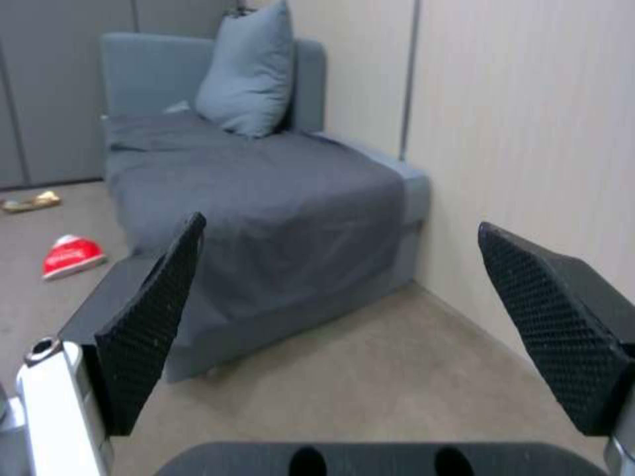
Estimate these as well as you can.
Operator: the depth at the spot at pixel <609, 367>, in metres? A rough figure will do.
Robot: The camera is 0.07 m from the spot at pixel <609, 367>.
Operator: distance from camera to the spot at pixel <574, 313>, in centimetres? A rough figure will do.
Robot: Looks like 8 cm.
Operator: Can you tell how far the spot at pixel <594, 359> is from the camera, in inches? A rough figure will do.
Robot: 3 in, roughly.
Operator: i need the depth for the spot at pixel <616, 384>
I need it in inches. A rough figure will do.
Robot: Estimated at 3 in.
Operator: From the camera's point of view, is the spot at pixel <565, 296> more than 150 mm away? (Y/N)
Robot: N.
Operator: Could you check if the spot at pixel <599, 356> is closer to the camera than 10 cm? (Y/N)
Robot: Y.
